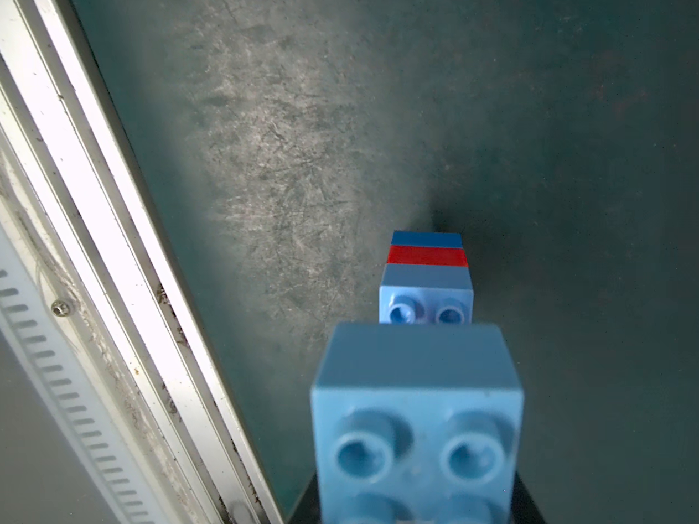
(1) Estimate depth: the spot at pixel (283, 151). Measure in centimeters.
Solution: 21.4 cm
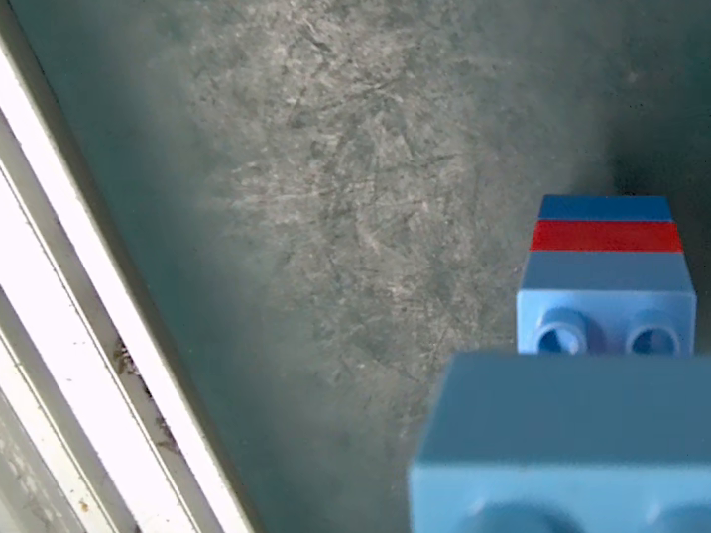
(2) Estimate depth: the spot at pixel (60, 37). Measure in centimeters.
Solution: 23.4 cm
